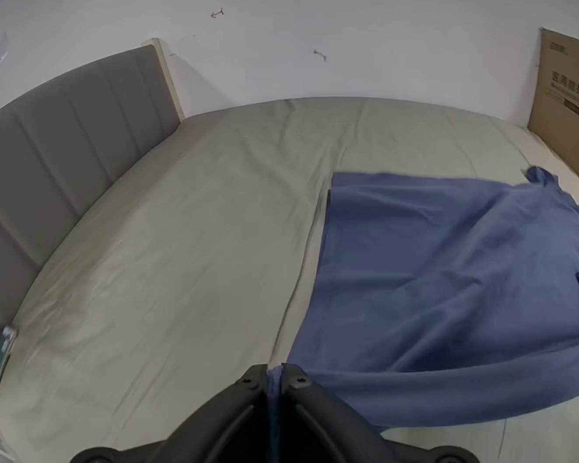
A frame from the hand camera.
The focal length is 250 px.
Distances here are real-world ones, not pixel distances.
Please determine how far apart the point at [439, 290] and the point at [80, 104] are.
81.4 centimeters
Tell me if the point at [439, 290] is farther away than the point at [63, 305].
No
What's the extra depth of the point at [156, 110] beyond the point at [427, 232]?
45.6 centimeters
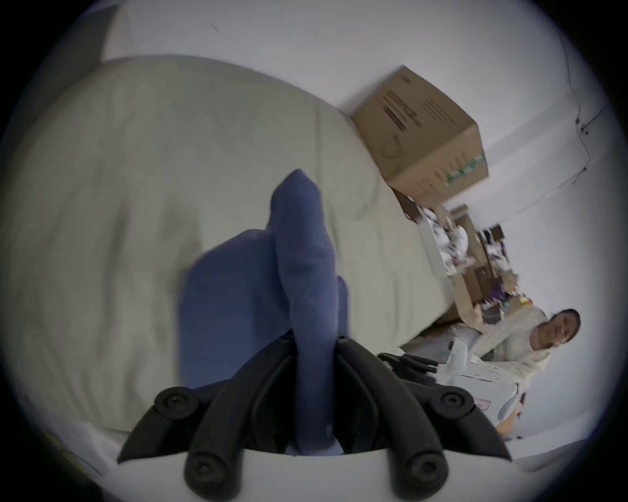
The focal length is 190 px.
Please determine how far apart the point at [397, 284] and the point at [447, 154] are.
59.7 centimeters
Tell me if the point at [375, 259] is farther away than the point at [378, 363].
Yes
